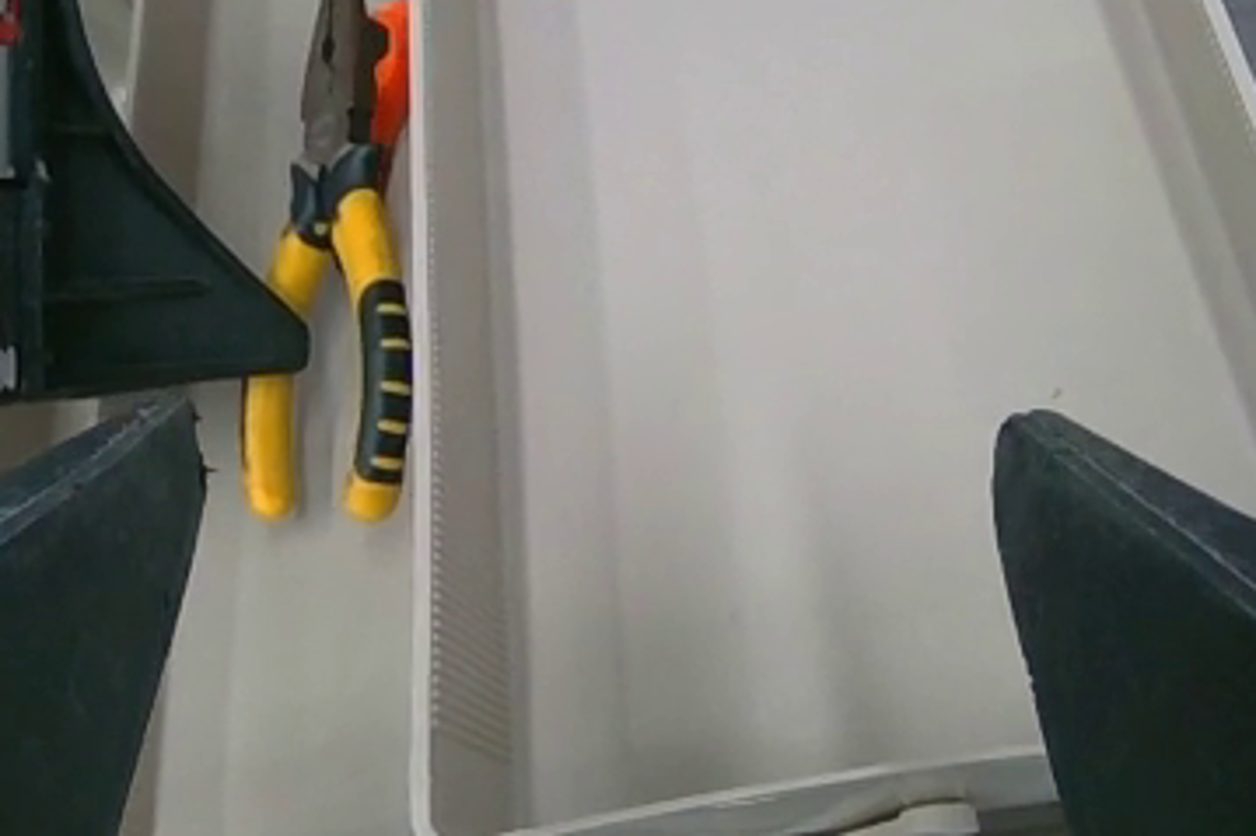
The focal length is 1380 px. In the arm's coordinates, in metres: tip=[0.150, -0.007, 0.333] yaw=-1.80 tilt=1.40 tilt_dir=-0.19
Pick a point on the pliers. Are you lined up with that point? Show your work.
Pliers: at (337, 222)
Spot straight below the gripper: (777, 699)
Gap right in the image ≈ -0.108 m
Gap up in the image ≈ 0.130 m
Image right, in the arm's axes = (cos(yaw), sin(yaw)) = (cos(-1.80), sin(-1.80)) = (-0.227, -0.974)
Image up, in the arm's axes = (-sin(yaw), cos(yaw)) = (0.974, -0.227)
Move = gap right * image right + gap up * image up = -0.108 * (-0.227, -0.974) + 0.130 * (0.974, -0.227) = (0.151, 0.076) m
New position = tip + move = (0.150, -0.007) + (0.151, 0.076) = (0.301, 0.069) m
Distance to move = sqrt(0.151^2 + 0.076^2) = 0.169 m
Lined up (within 0.02 m)? 0.169 >= 0.02, so no
